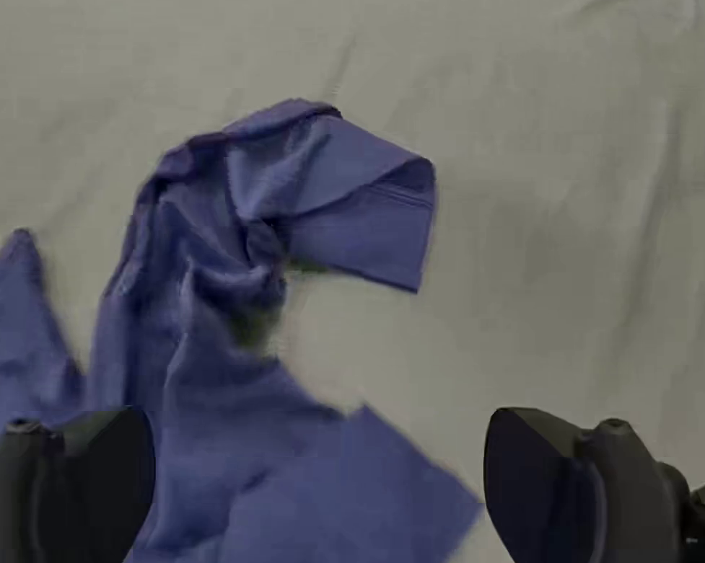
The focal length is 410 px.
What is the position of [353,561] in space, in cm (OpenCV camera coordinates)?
(0.3, 12.1, 15.1)

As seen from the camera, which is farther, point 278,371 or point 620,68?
point 620,68

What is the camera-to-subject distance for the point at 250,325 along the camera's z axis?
0.644 feet

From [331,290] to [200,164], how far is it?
4.17 inches

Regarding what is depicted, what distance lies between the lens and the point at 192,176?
216mm

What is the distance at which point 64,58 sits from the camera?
280 mm

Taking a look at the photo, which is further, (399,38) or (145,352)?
(399,38)

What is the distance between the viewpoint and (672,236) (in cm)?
23.1

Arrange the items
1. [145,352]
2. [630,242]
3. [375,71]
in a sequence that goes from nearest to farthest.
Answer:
1. [145,352]
2. [630,242]
3. [375,71]

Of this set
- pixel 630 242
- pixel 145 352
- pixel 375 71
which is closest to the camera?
pixel 145 352

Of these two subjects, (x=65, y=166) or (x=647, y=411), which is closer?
(x=647, y=411)

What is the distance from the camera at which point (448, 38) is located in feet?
0.982

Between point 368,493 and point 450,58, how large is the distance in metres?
0.302

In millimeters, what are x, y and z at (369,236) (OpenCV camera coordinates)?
(9, -23, 211)

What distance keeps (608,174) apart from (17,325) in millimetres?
389

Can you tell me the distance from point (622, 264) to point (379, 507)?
0.195m

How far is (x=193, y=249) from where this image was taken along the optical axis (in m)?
0.201

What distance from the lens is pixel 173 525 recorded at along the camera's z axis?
5.96 inches

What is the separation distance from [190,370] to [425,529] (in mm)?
126

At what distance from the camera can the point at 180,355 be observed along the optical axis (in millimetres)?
174

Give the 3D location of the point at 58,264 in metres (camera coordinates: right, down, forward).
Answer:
(-0.173, -0.005, 0.201)

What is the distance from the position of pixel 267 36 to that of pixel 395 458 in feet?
1.036

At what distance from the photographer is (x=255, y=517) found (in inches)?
6.26
